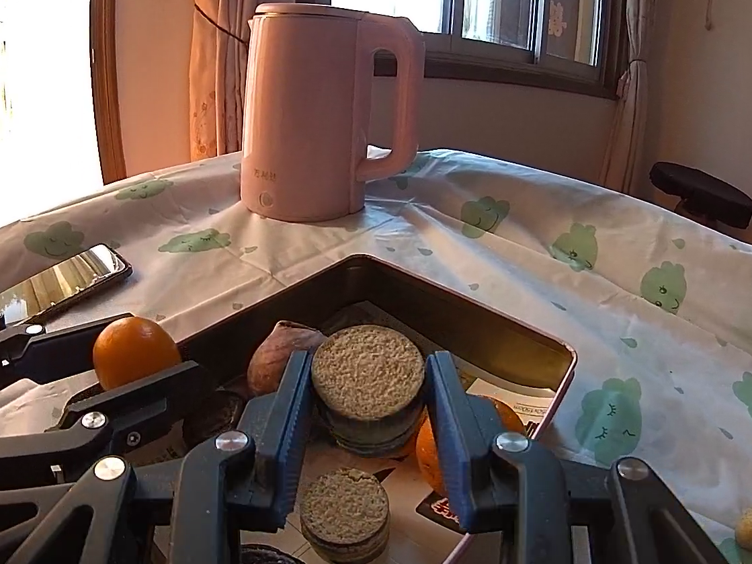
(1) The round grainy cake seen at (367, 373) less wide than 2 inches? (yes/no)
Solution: Yes
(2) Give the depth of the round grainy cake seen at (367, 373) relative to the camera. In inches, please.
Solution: 4.3 inches
